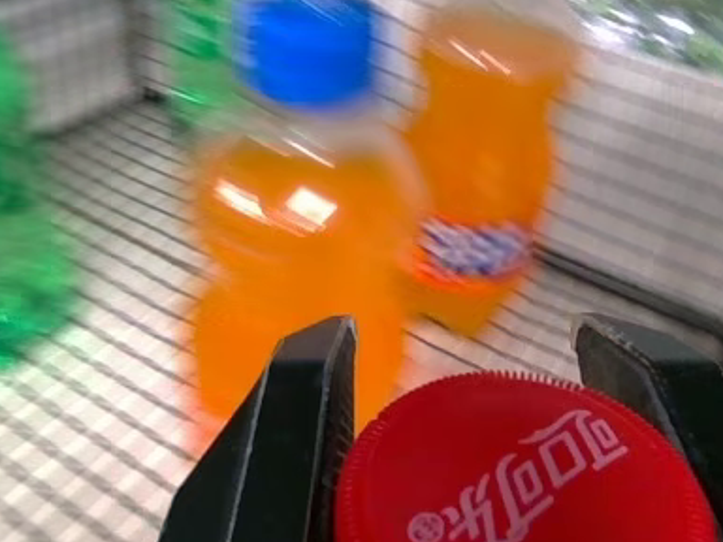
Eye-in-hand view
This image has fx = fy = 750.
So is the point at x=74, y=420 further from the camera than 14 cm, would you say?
Yes
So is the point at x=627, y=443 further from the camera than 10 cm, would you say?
No
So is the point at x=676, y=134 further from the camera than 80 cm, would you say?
No
